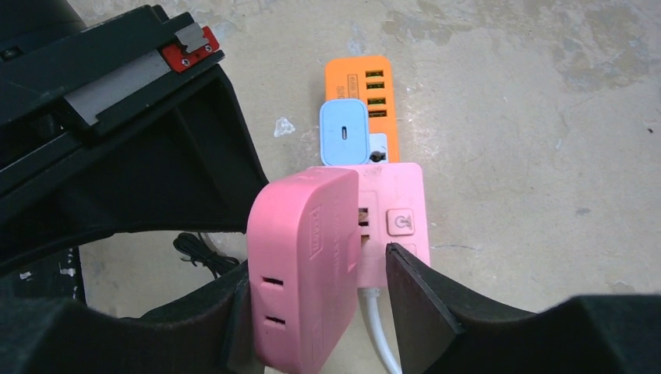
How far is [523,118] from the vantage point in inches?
10.41

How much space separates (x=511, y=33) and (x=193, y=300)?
31.3 cm

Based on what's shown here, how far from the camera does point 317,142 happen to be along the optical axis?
26.8cm

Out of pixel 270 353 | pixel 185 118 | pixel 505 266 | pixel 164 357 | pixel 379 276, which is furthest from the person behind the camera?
pixel 505 266

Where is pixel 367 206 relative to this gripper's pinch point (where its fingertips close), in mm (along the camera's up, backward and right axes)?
(19, -14, 17)

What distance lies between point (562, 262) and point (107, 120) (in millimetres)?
276

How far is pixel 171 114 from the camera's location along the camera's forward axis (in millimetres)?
109

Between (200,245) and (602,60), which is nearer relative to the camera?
(200,245)

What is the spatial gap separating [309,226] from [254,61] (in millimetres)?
235

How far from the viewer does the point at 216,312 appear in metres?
0.07

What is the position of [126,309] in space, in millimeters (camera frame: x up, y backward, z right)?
(-87, -246, -154)

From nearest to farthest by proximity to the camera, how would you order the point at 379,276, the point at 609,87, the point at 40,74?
the point at 40,74 < the point at 379,276 < the point at 609,87

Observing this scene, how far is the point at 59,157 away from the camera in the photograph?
86 mm

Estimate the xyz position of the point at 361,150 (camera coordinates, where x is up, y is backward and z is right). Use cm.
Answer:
(2.3, -18.7, 1.3)

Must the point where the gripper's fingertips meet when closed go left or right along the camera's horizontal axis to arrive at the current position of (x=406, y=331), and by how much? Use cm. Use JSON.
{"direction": "right", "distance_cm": 2.4}

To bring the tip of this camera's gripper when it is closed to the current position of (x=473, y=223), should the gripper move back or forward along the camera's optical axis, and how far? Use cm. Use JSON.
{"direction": "forward", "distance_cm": 10.0}

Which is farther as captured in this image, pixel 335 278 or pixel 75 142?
pixel 335 278

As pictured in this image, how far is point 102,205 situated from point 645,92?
36.4 centimetres

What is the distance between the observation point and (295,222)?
0.09 m

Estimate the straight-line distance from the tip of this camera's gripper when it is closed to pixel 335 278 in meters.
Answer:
0.03

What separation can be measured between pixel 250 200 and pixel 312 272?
0.06m

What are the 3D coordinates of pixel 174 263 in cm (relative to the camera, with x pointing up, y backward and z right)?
(-5.4, -25.2, -12.2)

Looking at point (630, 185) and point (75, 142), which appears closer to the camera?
point (75, 142)

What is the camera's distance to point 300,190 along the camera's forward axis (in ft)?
0.32

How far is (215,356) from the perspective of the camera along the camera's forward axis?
0.07m

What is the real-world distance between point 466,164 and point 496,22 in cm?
13.1

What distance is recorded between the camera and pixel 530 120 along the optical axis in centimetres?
26.4
